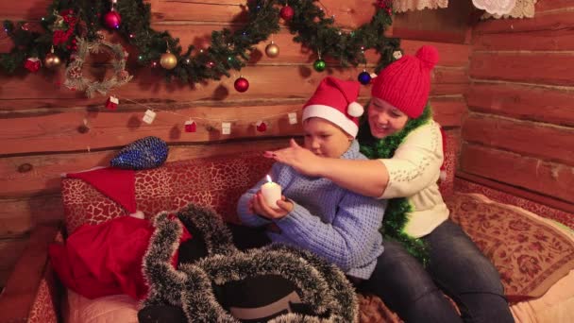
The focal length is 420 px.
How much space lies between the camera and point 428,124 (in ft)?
5.59

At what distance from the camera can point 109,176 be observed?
1849 mm

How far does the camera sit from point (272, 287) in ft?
4.31

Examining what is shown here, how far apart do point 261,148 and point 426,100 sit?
106 centimetres

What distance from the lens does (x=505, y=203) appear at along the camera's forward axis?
262 centimetres

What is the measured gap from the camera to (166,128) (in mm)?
2139

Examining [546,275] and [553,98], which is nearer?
[546,275]

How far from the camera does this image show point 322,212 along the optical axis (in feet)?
5.26

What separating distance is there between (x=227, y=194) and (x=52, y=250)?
0.77 metres

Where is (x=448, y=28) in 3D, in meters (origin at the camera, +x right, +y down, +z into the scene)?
(1.12, -0.92, 2.89)

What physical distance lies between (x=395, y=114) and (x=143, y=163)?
1.13m

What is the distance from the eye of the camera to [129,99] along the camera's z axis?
6.66 ft

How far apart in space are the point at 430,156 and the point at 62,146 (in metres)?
1.64

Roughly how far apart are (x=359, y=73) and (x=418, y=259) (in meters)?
1.30

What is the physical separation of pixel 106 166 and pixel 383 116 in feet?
4.32

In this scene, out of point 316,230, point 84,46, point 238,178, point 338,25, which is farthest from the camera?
point 338,25

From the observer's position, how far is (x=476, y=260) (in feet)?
5.29

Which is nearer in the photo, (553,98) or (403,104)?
(403,104)

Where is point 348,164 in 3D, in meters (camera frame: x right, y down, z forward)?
(0.21, 0.01, 1.41)

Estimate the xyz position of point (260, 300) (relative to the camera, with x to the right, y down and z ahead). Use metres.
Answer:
(-0.08, 0.43, 1.28)

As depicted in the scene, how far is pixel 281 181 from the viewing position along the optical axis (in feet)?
5.53

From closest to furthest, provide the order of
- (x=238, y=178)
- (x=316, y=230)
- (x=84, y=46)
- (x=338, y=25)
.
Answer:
(x=316, y=230) → (x=84, y=46) → (x=238, y=178) → (x=338, y=25)

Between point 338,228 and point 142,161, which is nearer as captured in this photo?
point 338,228
